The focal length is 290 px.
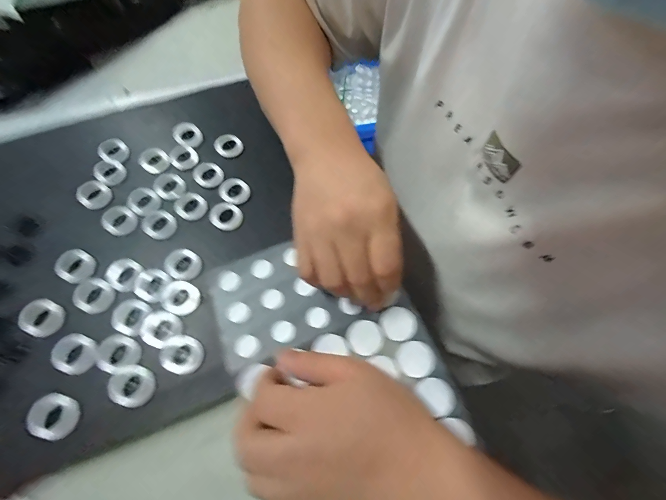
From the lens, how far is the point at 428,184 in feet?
0.937

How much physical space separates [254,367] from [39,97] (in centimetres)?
45.9

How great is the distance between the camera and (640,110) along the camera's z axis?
13.9cm

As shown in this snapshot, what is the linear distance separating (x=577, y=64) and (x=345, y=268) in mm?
175

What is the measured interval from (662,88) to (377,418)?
21.5cm

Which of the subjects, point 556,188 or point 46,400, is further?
point 46,400

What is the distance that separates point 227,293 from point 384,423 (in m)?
0.167

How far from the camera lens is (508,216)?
0.214 m

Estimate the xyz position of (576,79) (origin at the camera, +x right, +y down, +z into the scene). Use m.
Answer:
(0.131, -0.091, 0.158)

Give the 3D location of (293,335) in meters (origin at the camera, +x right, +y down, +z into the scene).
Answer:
(-0.033, 0.072, 0.246)

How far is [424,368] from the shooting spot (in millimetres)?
239

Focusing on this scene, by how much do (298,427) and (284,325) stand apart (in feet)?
0.280

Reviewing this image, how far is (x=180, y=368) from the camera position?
0.235 meters

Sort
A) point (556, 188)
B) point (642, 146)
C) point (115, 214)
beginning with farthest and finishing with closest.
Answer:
point (115, 214) > point (556, 188) > point (642, 146)

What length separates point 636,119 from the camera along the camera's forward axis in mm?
140

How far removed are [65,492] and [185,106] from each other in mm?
385

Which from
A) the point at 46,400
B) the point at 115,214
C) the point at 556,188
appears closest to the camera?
the point at 556,188

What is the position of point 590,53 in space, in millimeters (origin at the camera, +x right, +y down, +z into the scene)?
(132, -100, 150)

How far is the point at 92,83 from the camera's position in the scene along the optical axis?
0.388m

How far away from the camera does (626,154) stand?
0.145 m

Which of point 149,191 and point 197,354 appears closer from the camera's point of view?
point 197,354

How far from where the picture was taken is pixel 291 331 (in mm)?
247

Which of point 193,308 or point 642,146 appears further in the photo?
point 193,308
